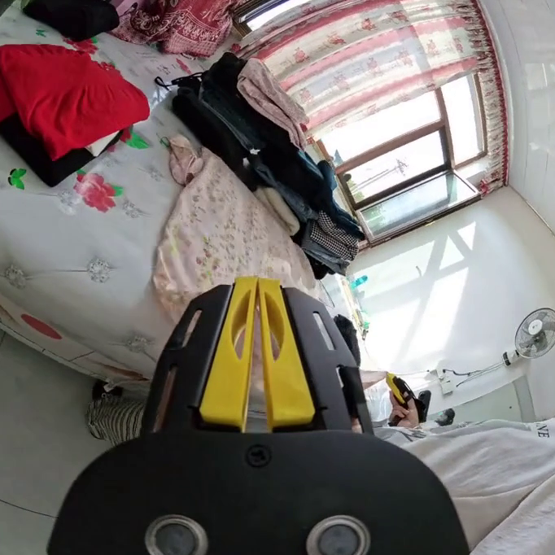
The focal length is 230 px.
Query: Depth estimate for point [467, 296], please.
Result: 1.848m
Query: Which of point [281, 371] and point [387, 205] is at the front, depth-wise?
Result: Point [281, 371]
Query: Which is further off, point [409, 269] or point [290, 354]?
Result: Point [409, 269]
Query: Estimate depth: point [88, 394].
Result: 0.660m
Query: Need depth of point [172, 103] from the camera.
Result: 0.589m
Query: How far is it from point [172, 103] over to point [409, 269]?
Result: 2.591m
